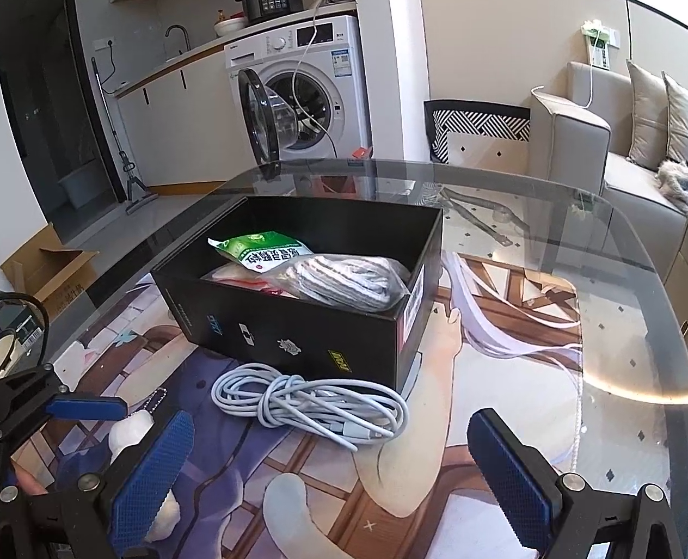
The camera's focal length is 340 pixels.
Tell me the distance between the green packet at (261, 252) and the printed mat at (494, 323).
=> Roughly 18.2 centimetres.
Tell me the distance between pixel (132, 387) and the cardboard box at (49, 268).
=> Roughly 136.1 centimetres.
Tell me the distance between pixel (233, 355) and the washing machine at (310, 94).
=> Roughly 124.5 centimetres.
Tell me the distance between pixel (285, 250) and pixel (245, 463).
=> Roughly 16.1 centimetres.
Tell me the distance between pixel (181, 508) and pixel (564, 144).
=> Roughly 107.0 centimetres.
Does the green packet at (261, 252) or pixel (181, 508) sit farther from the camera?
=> The farther one is the green packet at (261, 252).
